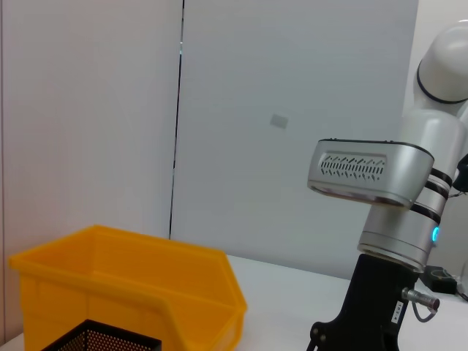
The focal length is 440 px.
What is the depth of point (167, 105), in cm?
82.1
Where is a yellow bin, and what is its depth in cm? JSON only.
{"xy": [166, 290], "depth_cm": 54.3}
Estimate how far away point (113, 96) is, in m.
0.661
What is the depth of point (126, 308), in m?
0.416
